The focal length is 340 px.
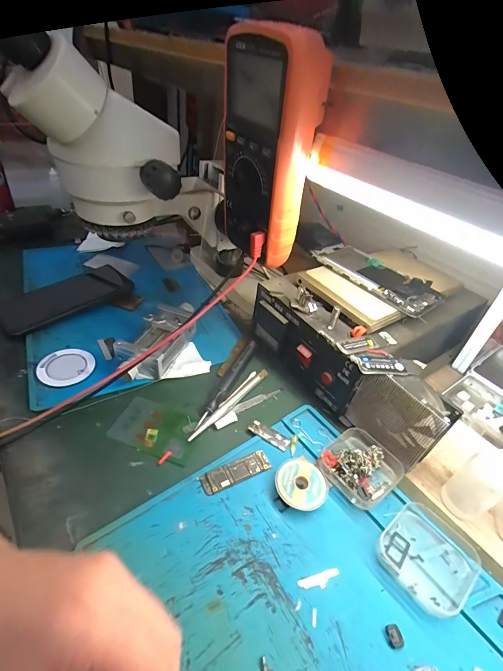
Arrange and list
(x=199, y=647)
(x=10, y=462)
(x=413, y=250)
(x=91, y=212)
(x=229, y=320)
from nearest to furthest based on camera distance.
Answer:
(x=199, y=647) < (x=10, y=462) < (x=91, y=212) < (x=229, y=320) < (x=413, y=250)

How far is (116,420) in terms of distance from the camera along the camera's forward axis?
0.342m

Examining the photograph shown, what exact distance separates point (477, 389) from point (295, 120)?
39.1 cm

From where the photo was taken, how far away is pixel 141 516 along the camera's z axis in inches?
10.77

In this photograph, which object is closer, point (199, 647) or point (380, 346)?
point (199, 647)

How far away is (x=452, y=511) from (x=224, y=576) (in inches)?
8.46

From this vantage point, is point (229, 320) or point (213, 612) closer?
point (213, 612)

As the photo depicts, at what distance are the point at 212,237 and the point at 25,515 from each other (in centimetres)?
35.7

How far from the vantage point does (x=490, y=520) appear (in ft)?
1.008

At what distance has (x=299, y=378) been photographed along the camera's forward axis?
398 millimetres

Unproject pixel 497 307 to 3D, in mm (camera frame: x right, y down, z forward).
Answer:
(284, -33, 394)

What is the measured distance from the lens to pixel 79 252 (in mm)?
576

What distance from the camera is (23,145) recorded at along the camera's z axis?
2.810ft

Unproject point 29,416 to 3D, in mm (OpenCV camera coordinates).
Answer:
(-213, 78, 328)

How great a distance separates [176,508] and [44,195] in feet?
2.229

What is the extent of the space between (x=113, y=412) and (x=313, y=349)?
0.712 feet

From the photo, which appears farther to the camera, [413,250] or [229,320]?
[413,250]

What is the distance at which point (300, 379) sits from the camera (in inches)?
15.61

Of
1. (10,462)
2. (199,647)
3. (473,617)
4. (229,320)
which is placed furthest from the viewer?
(229,320)

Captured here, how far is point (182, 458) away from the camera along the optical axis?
321 mm

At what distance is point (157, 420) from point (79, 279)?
274 millimetres

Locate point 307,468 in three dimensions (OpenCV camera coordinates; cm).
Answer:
(5.1, 12.1, 31.0)

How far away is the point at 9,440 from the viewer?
1.019 feet
